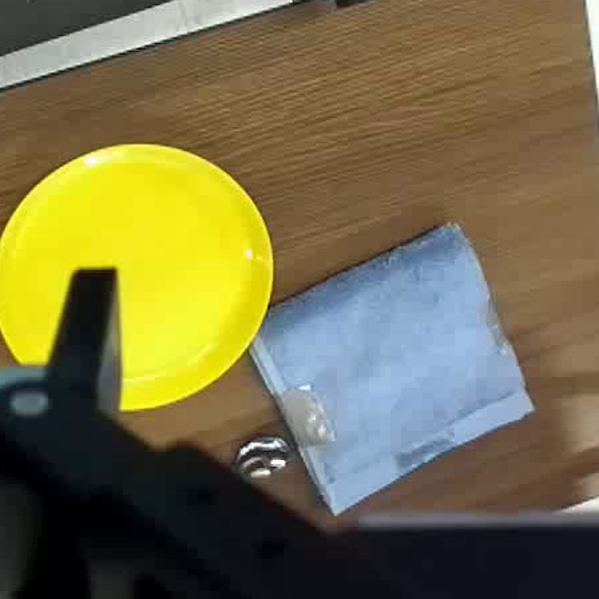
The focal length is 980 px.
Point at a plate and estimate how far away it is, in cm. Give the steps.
Location: (139, 213)
Edges: (12, 215), (258, 327)
Size in the image = √((258 − 12)² + (327 − 215)²) = 270 px
Actual size ≈ 18.6 cm
Depth = focal length × actual size / size in the image = 980 × 18.6 / 270 = 67.5 cm
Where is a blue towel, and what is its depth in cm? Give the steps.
Location: (383, 353)
Edges: (286, 419), (496, 316)
Size in the image = √((496 − 286)² + (419 − 316)²) = 234 px
Actual size ≈ 17.0 cm
Depth = focal length × actual size / size in the image = 980 × 17.0 / 234 = 71.2 cm
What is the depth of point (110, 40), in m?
0.65
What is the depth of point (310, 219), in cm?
68.7
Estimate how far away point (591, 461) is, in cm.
80.1
